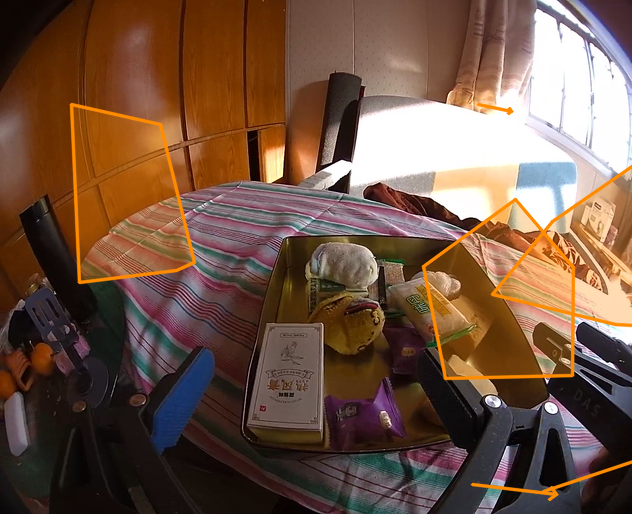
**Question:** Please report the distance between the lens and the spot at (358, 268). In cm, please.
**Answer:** ~26.0cm

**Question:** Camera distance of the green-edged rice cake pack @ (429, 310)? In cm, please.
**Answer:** ~22.2cm

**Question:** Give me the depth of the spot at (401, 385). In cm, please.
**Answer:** ~21.4cm

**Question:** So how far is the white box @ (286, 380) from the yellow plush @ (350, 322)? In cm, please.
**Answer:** ~8.2cm

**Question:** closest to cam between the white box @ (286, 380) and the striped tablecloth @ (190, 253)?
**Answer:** The white box

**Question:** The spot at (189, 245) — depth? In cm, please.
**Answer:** ~41.9cm

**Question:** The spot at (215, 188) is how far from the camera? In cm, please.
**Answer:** ~70.7cm

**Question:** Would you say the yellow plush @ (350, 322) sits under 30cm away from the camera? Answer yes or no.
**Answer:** Yes

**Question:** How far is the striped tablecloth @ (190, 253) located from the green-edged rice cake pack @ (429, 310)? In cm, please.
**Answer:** ~38.0cm

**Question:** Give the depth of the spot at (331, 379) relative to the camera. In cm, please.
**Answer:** ~22.3cm

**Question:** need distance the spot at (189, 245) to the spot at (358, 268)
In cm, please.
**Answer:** ~33.1cm

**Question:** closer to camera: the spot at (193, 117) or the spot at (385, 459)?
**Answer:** The spot at (385, 459)

